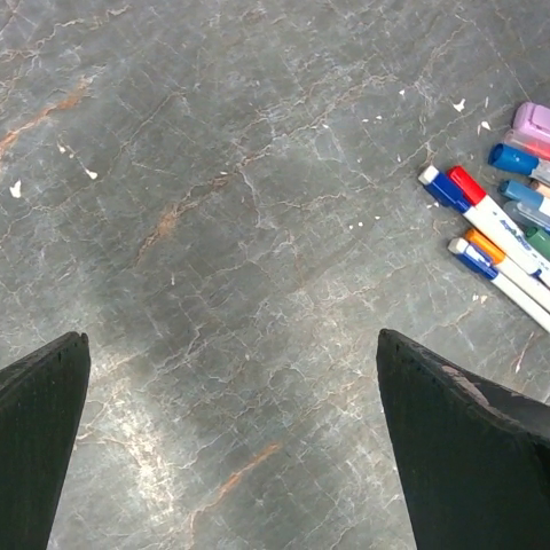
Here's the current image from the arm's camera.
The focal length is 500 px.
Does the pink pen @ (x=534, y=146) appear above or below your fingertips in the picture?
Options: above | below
above
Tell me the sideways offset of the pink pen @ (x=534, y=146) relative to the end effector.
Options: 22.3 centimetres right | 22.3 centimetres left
22.3 centimetres right
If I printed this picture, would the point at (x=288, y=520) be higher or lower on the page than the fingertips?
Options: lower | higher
lower
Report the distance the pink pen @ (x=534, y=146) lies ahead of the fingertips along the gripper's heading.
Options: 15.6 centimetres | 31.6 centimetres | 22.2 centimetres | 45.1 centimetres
22.2 centimetres
